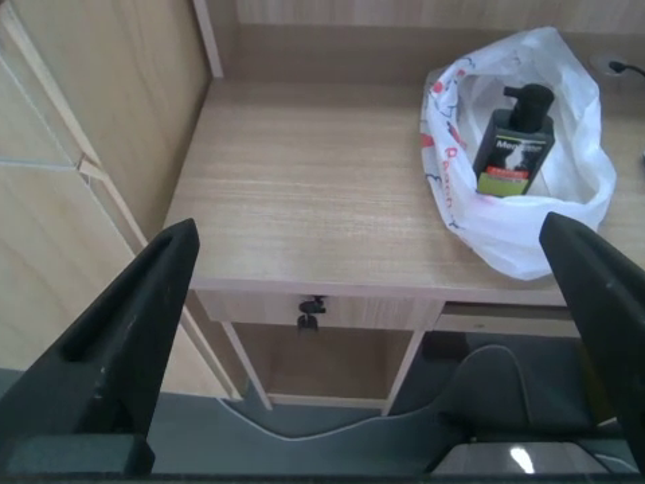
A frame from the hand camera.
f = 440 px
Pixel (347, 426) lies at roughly 41 inches from the camera.
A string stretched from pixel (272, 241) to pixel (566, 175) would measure 13 inches.
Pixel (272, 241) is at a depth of 19 inches.
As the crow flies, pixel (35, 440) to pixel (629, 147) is 26 inches.
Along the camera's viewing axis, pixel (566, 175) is 20 inches out.
